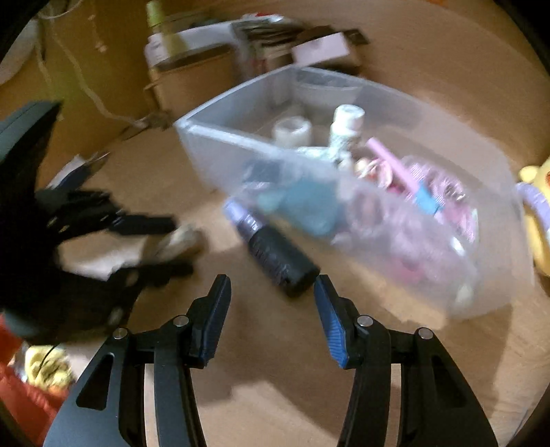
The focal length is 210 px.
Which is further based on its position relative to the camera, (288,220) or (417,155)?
(417,155)

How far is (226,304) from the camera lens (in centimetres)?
10.3

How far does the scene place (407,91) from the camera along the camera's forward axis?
20.9cm

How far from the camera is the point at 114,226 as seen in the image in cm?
12.8

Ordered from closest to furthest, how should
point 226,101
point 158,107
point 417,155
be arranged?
point 226,101
point 417,155
point 158,107

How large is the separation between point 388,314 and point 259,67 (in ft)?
0.987

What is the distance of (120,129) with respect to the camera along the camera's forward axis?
307mm

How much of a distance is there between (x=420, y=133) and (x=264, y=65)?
0.670 ft

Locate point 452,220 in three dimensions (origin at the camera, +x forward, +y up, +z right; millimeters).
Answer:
(121, 6, 143)

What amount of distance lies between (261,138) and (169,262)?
152mm

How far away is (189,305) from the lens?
0.445ft

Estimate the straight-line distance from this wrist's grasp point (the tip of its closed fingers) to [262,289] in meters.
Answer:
0.014

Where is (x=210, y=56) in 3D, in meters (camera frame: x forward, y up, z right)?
(0.157, 0.176, -0.062)

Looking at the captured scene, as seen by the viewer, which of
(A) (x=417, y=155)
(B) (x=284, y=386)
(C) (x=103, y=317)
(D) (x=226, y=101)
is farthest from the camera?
(A) (x=417, y=155)

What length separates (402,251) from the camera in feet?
0.324

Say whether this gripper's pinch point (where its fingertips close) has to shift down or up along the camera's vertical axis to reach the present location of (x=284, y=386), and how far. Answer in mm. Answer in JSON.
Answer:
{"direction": "down", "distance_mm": 60}

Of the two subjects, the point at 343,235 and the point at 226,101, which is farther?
the point at 226,101

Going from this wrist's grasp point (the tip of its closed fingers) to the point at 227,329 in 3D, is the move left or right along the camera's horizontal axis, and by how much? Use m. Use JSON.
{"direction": "left", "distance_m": 0.030}

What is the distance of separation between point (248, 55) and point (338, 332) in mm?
287

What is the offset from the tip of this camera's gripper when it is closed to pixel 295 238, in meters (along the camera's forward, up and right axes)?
(0.030, 0.029, 0.017)

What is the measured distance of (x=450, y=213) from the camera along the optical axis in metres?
0.124

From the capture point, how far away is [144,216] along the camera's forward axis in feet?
0.482

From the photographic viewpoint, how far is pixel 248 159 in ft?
0.392

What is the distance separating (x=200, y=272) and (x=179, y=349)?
0.306ft

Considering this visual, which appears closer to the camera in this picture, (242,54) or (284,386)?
(284,386)

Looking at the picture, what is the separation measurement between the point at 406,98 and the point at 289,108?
13.8cm

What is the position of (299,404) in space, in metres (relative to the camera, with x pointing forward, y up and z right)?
(0.094, -0.107, 0.017)
